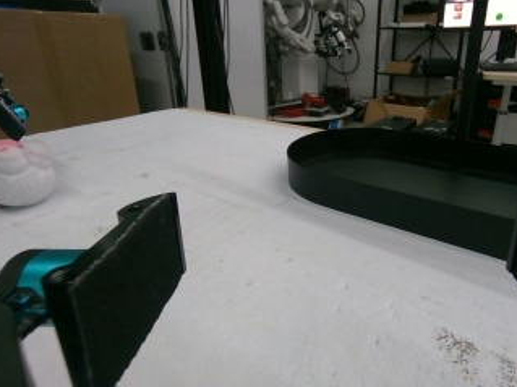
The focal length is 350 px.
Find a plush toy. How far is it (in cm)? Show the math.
Pixel: (8, 164)
Opposite edges: (9, 140), (9, 204)
Size in pixels = 204 - 140 = 64 px
True size ~ 5.4 cm
Distance = focal length * true size / size in pixels = 350 * 5.4 / 64 = 29.5 cm
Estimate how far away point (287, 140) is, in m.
0.489
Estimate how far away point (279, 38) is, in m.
2.778
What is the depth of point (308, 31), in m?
2.862
